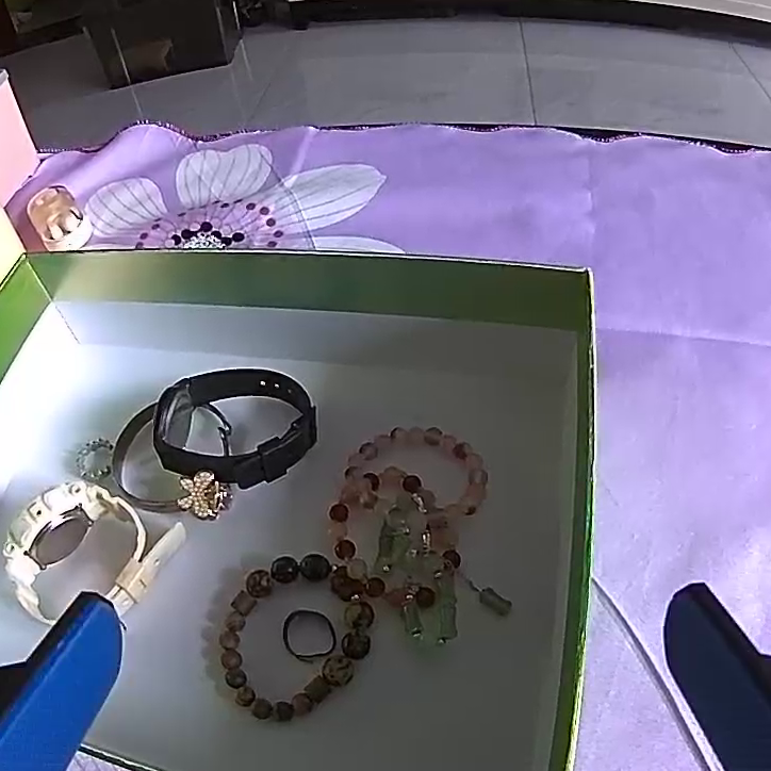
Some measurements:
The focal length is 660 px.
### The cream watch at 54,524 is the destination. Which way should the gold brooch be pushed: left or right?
left

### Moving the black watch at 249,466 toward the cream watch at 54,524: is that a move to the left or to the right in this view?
left

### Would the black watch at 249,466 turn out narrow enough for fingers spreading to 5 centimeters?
no

